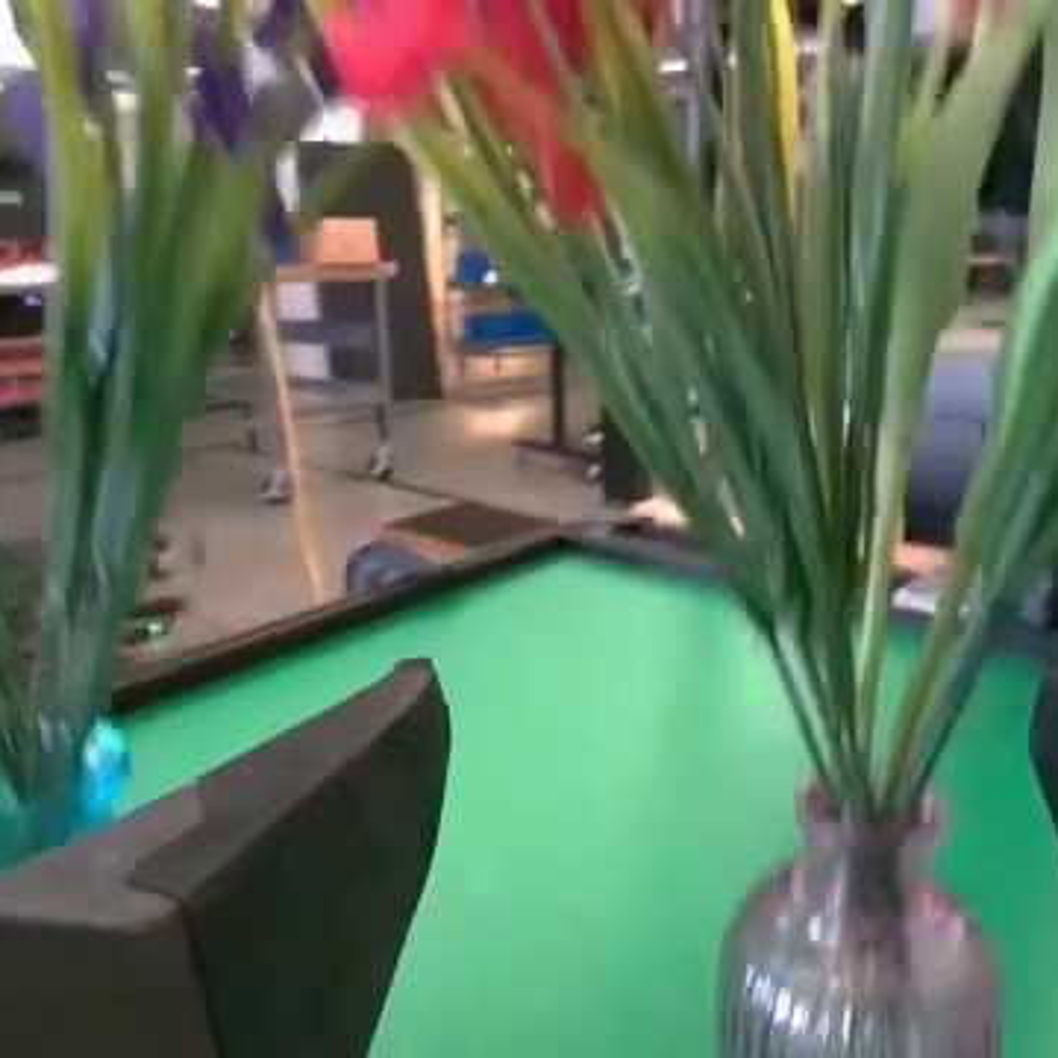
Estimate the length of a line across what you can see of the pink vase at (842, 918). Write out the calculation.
Real size ≈ 4.8 cm
Edge pixels: (736, 918), (968, 918)
Size in pixels = 968 - 736 = 232 px
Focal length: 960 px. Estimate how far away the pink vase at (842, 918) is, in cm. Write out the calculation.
Depth = focal length · real size / size in pixels = 960 · 4.8 / 232 = 19.9 cm
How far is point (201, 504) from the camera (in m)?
4.087
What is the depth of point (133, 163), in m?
0.166
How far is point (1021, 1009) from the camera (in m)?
0.305
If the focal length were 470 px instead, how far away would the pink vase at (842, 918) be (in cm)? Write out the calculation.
Depth = focal length · real size / size in pixels = 470 · 4.8 / 232 = 9.7 cm
